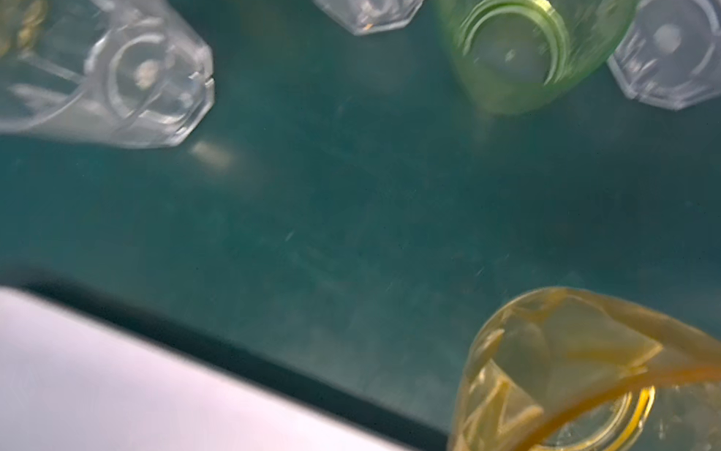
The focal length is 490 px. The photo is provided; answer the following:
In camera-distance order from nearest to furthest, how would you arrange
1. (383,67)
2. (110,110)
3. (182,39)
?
(110,110), (182,39), (383,67)

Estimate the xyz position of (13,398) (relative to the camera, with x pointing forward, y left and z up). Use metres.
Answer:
(0.287, 0.180, -0.087)

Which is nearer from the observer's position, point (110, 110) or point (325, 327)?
point (110, 110)

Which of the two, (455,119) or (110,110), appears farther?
(455,119)

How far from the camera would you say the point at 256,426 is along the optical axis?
26.4 cm

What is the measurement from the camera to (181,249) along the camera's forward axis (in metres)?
0.277

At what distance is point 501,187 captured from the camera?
0.248 m

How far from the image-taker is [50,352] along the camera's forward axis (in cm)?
28.4

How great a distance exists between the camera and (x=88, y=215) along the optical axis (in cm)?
28.6

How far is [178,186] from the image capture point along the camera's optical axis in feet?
0.913

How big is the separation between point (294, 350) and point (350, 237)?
0.206ft

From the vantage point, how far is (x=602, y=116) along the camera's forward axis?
24.0 cm

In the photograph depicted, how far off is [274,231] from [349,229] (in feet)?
0.131

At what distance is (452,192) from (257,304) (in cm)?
11.6

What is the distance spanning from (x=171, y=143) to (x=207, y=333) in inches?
3.71

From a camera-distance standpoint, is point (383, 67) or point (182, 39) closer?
point (182, 39)

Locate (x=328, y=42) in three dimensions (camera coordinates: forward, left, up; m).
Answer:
(0.267, 0.014, 0.088)

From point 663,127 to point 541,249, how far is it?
0.278 ft

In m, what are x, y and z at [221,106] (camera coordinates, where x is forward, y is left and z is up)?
(0.276, 0.070, 0.058)

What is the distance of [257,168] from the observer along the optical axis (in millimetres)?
271

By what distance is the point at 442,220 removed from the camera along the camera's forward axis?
0.830 ft

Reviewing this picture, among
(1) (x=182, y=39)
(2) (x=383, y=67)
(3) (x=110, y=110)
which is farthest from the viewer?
(2) (x=383, y=67)
